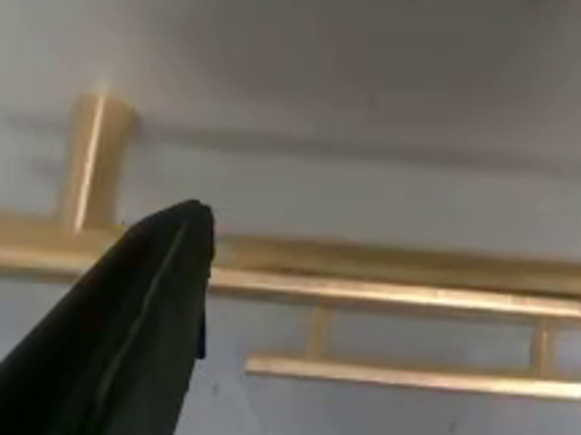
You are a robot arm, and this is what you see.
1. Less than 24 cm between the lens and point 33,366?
yes
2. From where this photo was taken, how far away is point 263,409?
59.9 cm
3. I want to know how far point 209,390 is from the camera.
60.9 cm
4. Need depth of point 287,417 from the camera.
59.4 cm
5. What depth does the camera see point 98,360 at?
9.8 cm
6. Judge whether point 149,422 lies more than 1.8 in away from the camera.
yes
